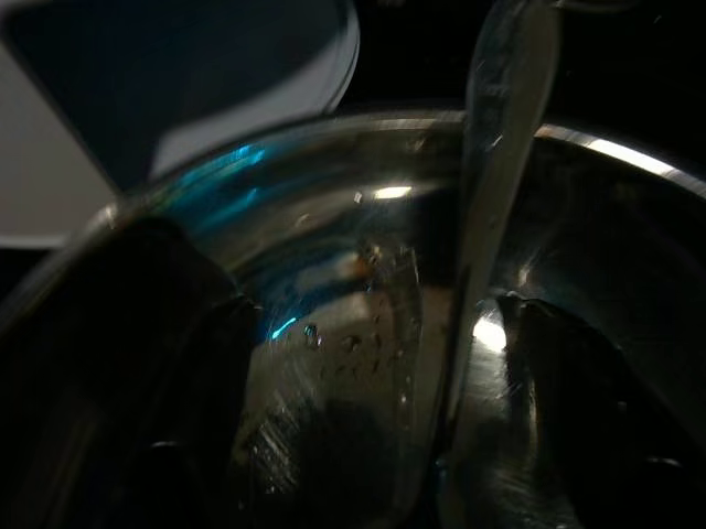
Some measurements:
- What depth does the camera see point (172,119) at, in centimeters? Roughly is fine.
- I'd say 17 cm.
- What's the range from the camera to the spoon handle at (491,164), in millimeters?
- The depth is 100 mm.
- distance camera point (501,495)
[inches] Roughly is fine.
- Around 4 in.
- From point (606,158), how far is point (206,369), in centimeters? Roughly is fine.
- 9 cm or so.
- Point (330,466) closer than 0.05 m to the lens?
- no
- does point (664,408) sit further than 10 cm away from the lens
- no
